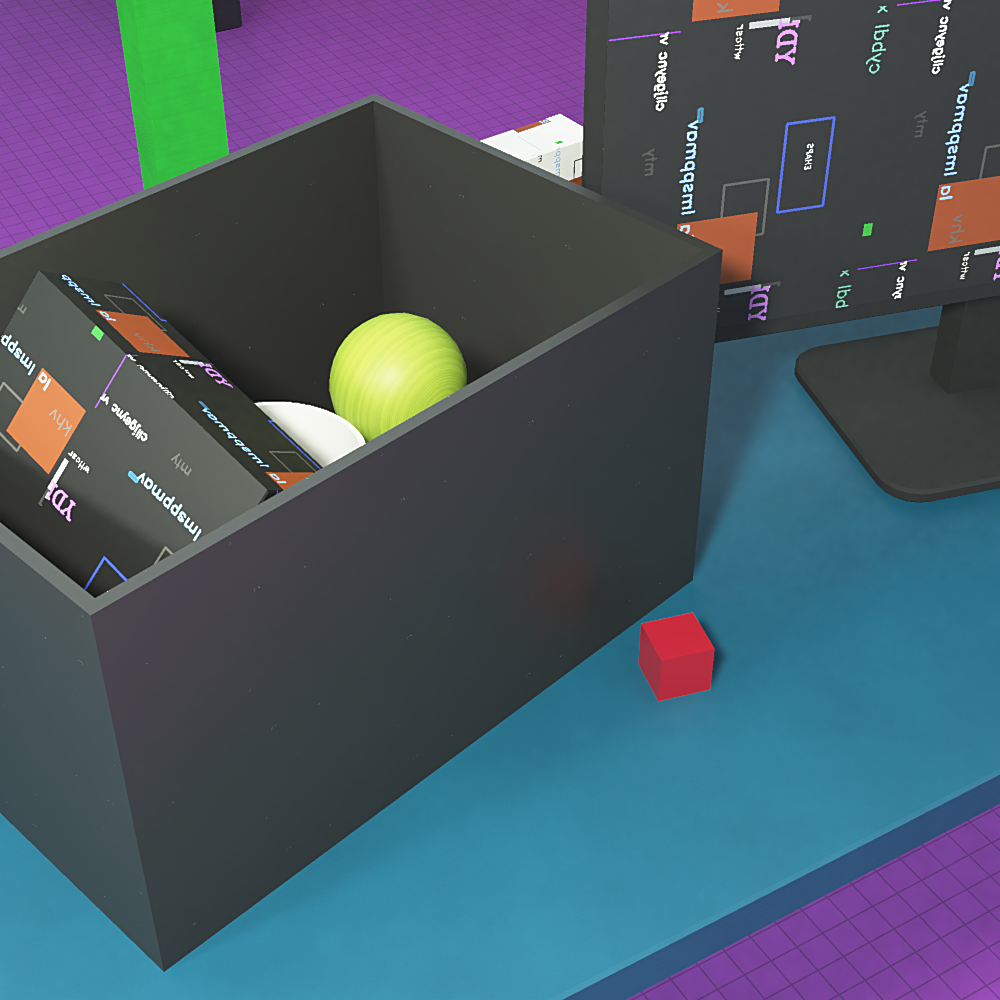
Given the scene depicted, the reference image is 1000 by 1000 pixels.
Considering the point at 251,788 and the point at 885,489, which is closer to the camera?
the point at 251,788

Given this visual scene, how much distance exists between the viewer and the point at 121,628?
65.1cm

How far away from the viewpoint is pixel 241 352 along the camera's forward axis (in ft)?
3.267

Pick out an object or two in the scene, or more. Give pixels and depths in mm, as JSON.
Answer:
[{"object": "box", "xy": [123, 434], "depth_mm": 733}]

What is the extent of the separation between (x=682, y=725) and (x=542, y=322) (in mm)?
243

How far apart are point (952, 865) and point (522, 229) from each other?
1.269m

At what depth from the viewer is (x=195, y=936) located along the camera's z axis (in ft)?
2.553

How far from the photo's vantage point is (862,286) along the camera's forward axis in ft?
3.365

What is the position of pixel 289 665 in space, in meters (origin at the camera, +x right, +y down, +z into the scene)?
(-0.092, 0.072, 0.739)

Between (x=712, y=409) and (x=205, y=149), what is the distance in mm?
1265

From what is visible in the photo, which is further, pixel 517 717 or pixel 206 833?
pixel 517 717

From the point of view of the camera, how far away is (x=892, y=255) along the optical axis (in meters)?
1.018

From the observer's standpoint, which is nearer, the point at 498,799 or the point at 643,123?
the point at 498,799

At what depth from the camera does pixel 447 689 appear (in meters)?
0.842

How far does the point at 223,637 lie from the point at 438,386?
0.193 metres

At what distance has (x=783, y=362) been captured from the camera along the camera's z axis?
116.3 centimetres

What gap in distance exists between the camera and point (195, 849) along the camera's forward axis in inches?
29.47

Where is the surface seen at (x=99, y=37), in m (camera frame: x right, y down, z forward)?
(-0.901, -1.041, 3.802)
